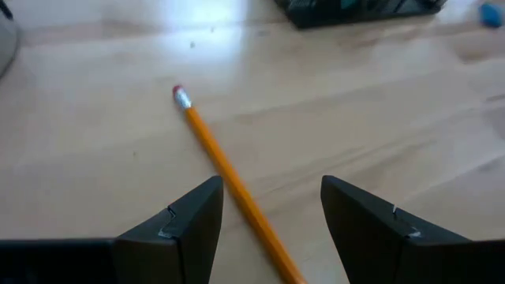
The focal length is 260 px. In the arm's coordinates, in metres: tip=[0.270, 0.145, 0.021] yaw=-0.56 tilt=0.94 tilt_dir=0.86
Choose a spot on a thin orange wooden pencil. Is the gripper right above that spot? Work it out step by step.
Thin orange wooden pencil: pixel (228, 181)
Going straight down, the gripper lands at: (259, 214)
Offset right in the picture ≈ -0.018 m
Offset up in the picture ≈ 0.018 m
Picture right, in the arm's axes = (cos(yaw), sin(yaw)) = (cos(-0.56), sin(-0.56)) = (0.847, -0.531)
Picture up, in the arm's axes = (-sin(yaw), cos(yaw)) = (0.531, 0.847)
Move = offset right × picture right + offset up × picture up = -0.018 × (0.847, -0.531) + 0.018 × (0.531, 0.847) = (-0.006, 0.025) m
Goal = tip + move = (0.270, 0.145) + (-0.006, 0.025) = (0.264, 0.170) m
Length of the move = √((-0.006)² + 0.025²) = 0.026 m
Lined up (within 0.02 m)? 0.026 ≥ 0.02, so no
